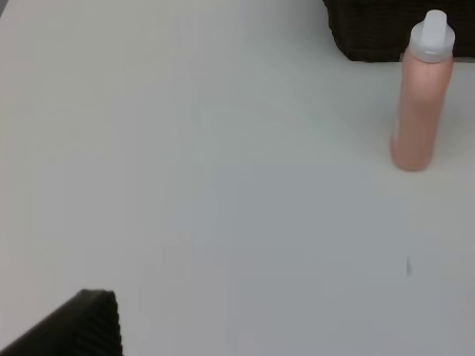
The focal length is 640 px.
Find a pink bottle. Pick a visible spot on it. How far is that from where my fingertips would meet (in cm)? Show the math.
Where the fingertips would meet: at (328, 305), depth ≈ 12.4 cm
Pink bottle: at (423, 95), depth ≈ 40.8 cm
Ahead = object depth - fingertip depth = 40.8 - 12.4 = 28.4 cm
Right of the fingertips ≈ 6.9 cm
Down from the fingertips ≈ -6.5 cm
Straight-line distance = sqrt(ahead^2 + right^2 + down^2) = sqrt(28.4^2 + 6.9^2 + (-6.5)^2) = 29.9 cm
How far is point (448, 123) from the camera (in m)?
0.498
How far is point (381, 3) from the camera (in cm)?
48.0
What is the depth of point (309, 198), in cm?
45.1
